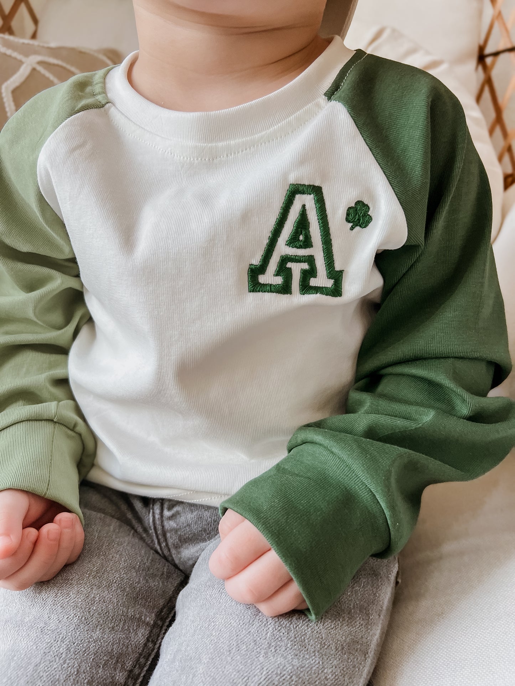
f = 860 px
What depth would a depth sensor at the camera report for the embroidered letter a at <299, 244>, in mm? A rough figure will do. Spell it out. Four hundred eighty-seven millimetres
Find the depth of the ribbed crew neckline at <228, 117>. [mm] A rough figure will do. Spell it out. Four hundred ninety millimetres
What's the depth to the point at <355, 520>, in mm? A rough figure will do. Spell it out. Four hundred fifty-eight millimetres
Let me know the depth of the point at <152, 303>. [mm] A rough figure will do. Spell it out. Four hundred ninety-nine millimetres
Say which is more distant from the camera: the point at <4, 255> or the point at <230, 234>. The point at <4, 255>
